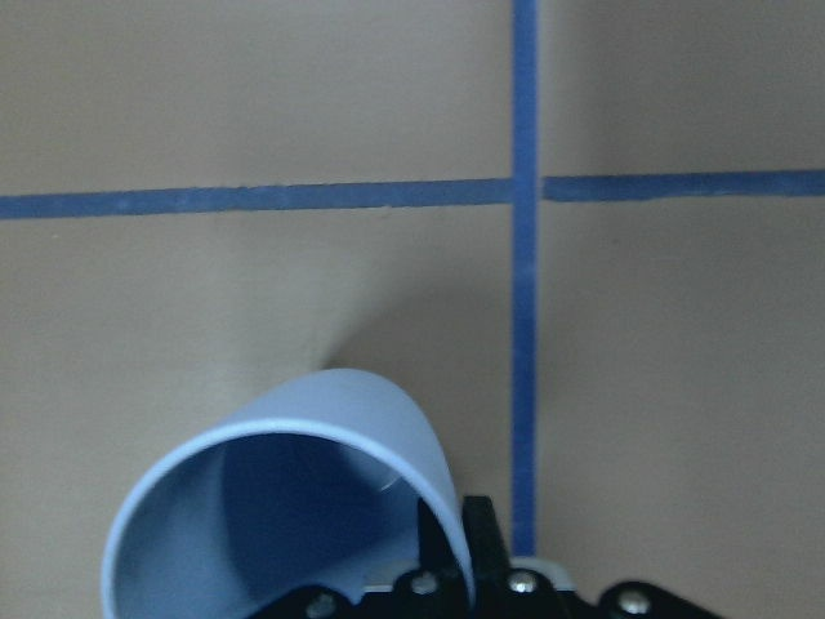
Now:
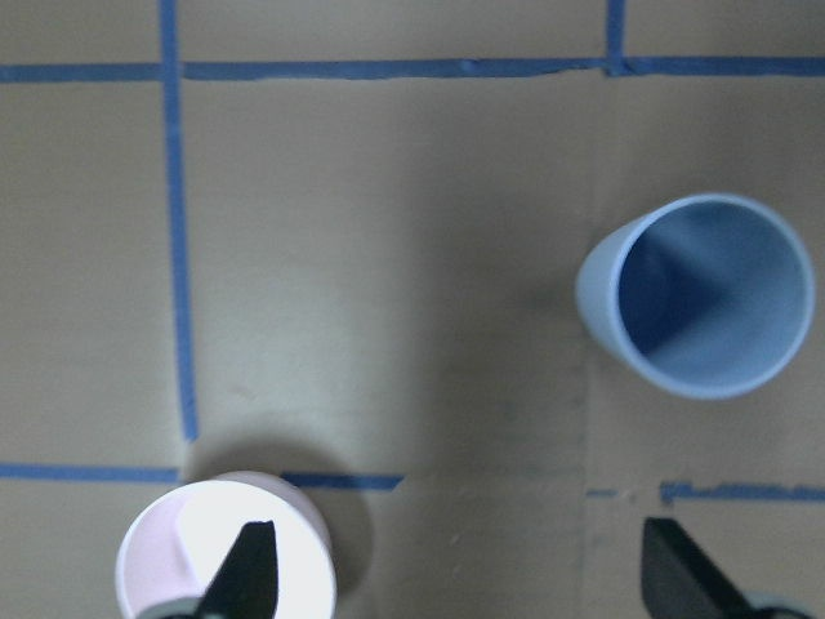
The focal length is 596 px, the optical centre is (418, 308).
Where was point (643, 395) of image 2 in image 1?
out of view
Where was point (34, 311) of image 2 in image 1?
hidden
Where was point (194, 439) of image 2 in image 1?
out of view
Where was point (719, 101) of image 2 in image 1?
out of view
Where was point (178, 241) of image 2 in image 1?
[523, 428]
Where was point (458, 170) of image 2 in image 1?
out of view
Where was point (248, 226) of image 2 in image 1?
[628, 406]
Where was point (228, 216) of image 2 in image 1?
[600, 392]
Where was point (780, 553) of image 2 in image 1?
out of view
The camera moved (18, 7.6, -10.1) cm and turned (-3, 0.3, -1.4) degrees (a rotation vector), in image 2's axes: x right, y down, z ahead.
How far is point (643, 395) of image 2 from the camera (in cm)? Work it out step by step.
Same point in image 1: out of view, so can't triangulate
Depth ≈ 34.1 cm
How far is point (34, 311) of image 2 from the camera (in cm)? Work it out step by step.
Same point in image 1: hidden, so can't triangulate
Depth ≈ 35.7 cm
